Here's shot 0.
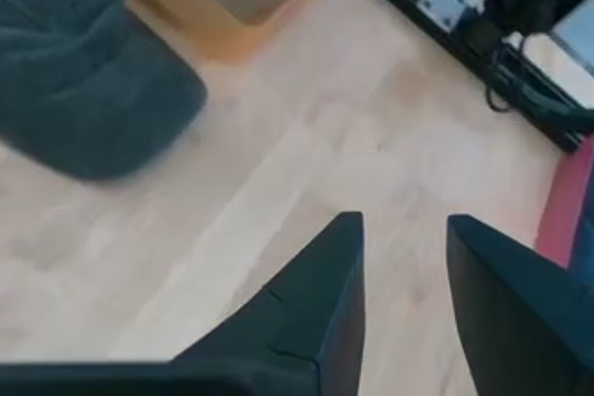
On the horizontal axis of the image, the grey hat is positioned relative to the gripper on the left.
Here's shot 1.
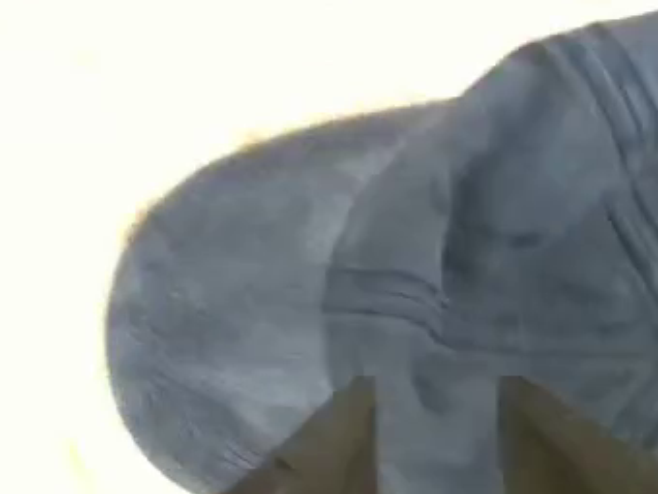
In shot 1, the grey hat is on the right.
